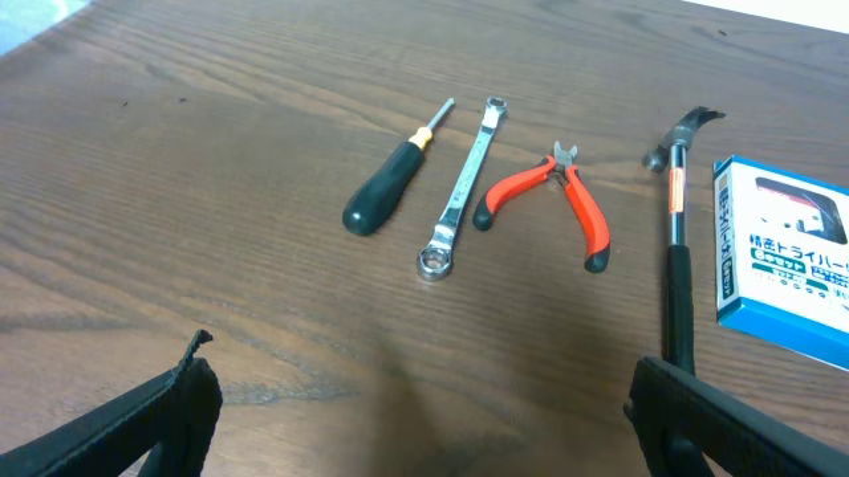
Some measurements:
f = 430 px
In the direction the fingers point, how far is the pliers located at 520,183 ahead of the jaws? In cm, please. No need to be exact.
Around 19cm.
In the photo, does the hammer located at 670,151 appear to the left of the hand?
No.
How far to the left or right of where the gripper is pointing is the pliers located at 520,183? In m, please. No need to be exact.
Right: 0.06m.
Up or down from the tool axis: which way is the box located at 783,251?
Down.
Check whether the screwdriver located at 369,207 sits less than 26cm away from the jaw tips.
Yes.
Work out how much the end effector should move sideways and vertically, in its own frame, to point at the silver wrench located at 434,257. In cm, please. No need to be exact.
Right: 1cm and down: 4cm.
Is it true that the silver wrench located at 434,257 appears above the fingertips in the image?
Yes.
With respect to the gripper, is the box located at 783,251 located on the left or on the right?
Right.
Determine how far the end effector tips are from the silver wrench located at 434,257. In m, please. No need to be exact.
Around 0.15m.
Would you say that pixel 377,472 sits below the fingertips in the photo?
Yes.
